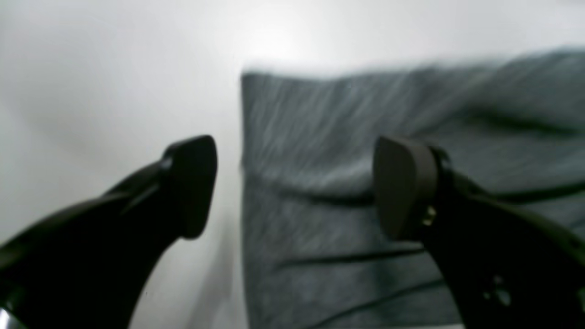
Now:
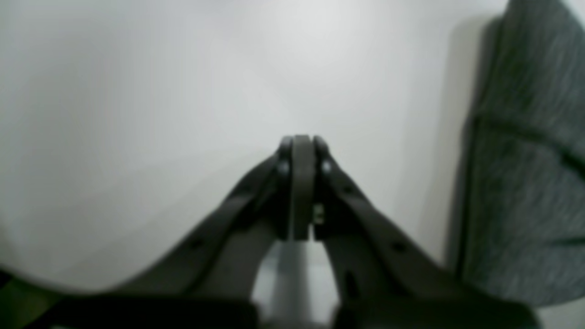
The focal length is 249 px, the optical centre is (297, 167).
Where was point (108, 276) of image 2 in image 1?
out of view
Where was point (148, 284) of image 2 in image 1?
on the gripper
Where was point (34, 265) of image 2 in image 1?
out of view
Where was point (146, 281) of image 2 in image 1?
on the gripper
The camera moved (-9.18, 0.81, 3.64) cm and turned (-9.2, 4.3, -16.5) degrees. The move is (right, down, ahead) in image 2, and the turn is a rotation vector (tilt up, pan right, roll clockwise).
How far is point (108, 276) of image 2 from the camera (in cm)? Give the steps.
Same point in image 1: out of view, so can't triangulate
Estimated depth ≈ 11.9 cm
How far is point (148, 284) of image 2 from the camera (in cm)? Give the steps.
Same point in image 1: it moves with the camera, so can't triangulate
Estimated depth ≈ 5.0 cm
